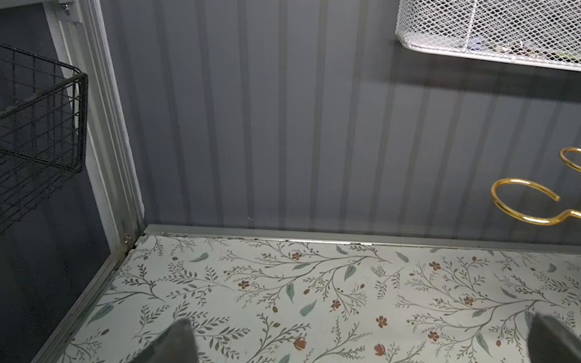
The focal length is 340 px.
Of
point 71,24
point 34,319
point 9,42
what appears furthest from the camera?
point 34,319

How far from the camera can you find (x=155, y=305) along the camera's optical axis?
54.3 cm

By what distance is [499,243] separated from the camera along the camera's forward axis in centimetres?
60.0

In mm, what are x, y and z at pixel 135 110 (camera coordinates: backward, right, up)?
(-591, -234, 108)

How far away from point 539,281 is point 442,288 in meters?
0.178

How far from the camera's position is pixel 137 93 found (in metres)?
0.574

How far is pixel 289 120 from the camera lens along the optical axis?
561mm

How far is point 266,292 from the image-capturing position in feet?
1.803

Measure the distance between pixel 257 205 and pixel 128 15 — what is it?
340 mm

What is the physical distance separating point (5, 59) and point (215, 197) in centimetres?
32.5

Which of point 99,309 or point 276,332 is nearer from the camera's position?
point 276,332

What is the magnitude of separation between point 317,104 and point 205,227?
318mm

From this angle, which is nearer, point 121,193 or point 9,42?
point 9,42

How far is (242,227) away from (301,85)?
0.292 metres

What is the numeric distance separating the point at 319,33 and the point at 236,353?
0.414 meters

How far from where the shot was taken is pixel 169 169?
64.3cm

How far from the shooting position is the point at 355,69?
0.500 m

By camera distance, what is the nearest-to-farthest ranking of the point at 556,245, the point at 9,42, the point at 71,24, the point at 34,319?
the point at 9,42
the point at 71,24
the point at 34,319
the point at 556,245

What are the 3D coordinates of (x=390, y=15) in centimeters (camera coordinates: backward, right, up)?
(-45.0, 14.2, 22.2)

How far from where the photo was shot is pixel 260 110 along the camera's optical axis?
56.0cm

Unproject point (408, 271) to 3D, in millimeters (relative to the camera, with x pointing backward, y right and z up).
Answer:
(-562, 199, -141)

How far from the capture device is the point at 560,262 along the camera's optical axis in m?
0.556
